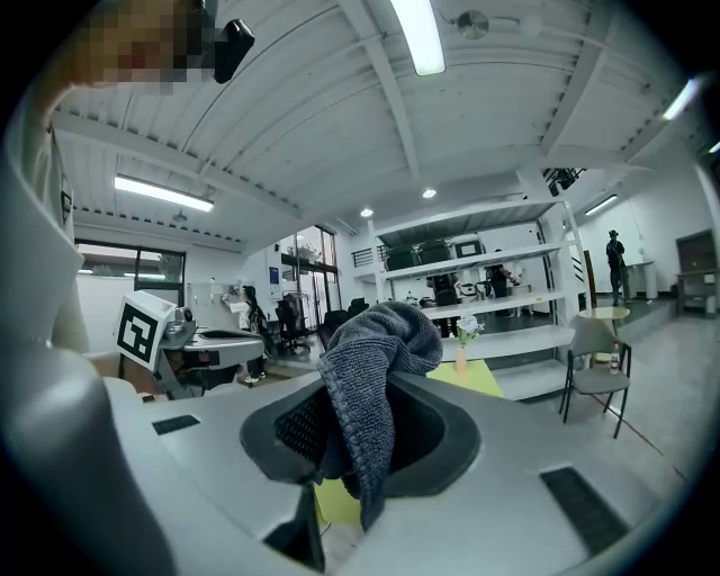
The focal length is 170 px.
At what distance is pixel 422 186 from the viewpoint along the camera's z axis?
2.04 m

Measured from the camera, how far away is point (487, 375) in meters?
0.67

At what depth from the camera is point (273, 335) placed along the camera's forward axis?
12.759ft

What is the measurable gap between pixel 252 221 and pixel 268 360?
285.7 cm

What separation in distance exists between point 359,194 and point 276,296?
3.44m

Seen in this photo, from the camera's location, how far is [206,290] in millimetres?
2426

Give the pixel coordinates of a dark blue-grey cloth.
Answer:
(370, 348)

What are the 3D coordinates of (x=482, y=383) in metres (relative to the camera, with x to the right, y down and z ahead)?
(0.549, 0.432, 0.617)

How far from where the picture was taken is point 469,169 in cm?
174.4

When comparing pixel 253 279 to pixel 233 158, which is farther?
pixel 253 279

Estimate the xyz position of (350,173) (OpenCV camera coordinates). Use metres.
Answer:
(-0.141, -1.553, 2.060)

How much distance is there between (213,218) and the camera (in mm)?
2330

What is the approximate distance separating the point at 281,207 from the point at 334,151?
3.896ft

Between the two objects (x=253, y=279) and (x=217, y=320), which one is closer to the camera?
(x=217, y=320)

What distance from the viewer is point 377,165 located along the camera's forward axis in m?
1.96

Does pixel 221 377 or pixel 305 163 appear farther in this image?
pixel 305 163

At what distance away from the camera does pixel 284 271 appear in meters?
4.92

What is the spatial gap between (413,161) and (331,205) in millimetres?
1377
